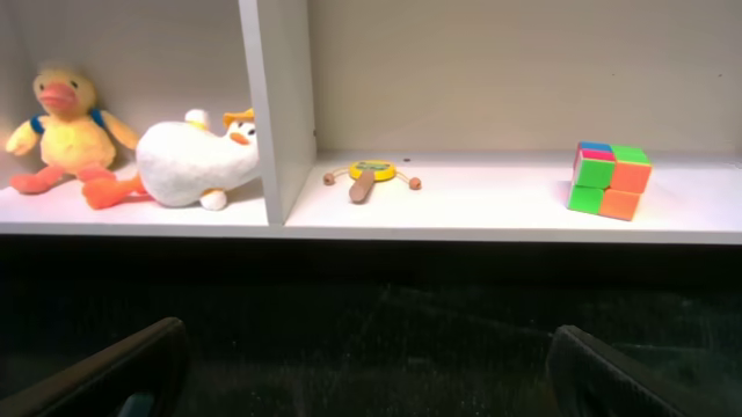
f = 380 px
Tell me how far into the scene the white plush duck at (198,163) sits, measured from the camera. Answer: 33.8 centimeters
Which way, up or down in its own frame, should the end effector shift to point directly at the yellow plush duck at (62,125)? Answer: down
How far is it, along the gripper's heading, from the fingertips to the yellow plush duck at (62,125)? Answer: 29.4 centimeters
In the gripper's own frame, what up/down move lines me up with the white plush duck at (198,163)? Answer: 4.8 centimeters down
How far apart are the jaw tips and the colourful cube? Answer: 29.9 centimeters
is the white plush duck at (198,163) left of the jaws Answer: yes
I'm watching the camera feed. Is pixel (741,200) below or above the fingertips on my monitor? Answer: above
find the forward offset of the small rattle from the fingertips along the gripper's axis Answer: 28.4 centimeters
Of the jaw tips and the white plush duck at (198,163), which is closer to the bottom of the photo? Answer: the jaw tips
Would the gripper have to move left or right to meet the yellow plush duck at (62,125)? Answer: left
